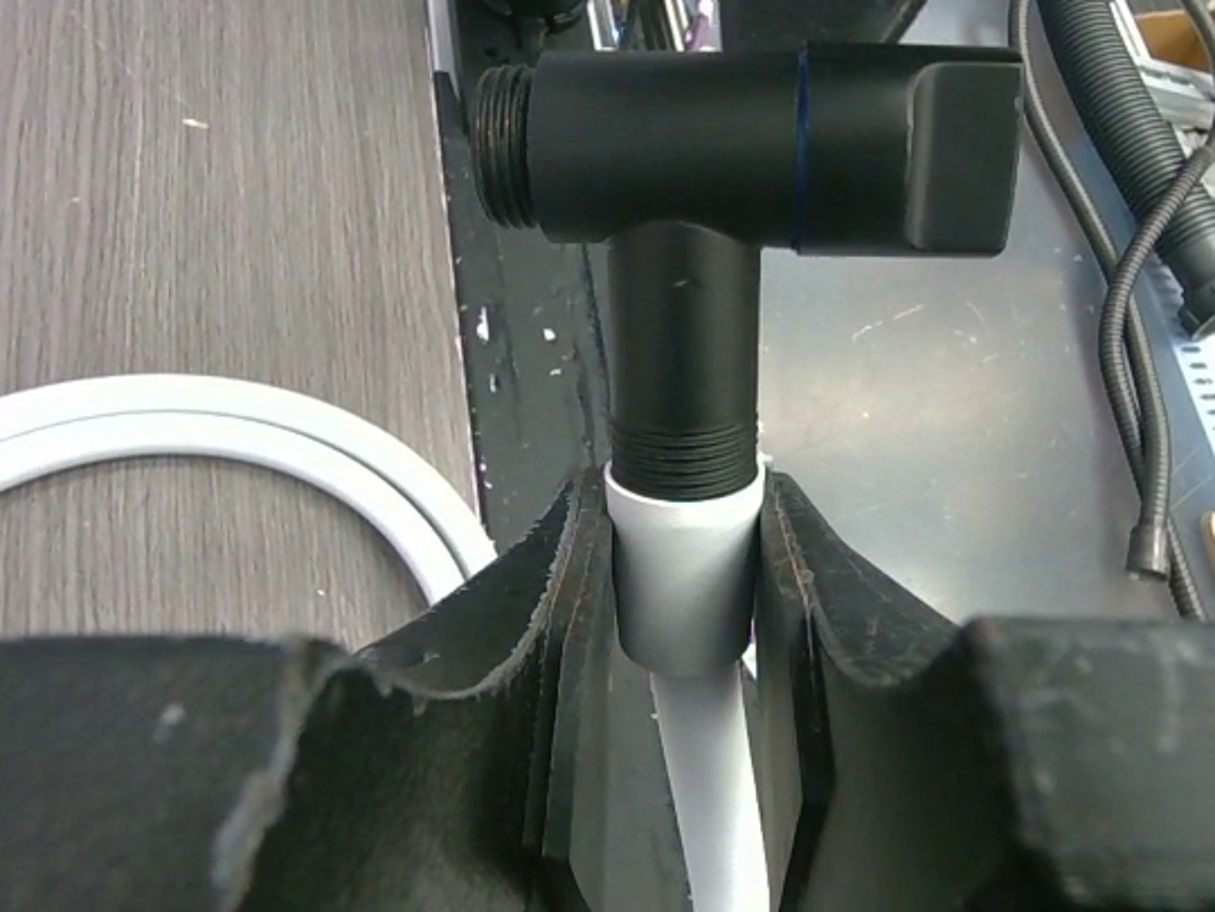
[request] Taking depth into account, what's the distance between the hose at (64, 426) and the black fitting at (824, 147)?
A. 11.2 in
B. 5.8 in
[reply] A. 11.2 in
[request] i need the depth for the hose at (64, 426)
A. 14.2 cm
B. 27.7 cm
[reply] B. 27.7 cm
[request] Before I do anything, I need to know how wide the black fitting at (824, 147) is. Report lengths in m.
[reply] 0.022 m.
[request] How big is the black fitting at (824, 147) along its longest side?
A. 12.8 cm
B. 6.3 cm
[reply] B. 6.3 cm
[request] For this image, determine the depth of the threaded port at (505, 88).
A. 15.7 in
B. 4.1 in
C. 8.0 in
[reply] B. 4.1 in
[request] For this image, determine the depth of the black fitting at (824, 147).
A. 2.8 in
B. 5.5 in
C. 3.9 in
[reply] C. 3.9 in
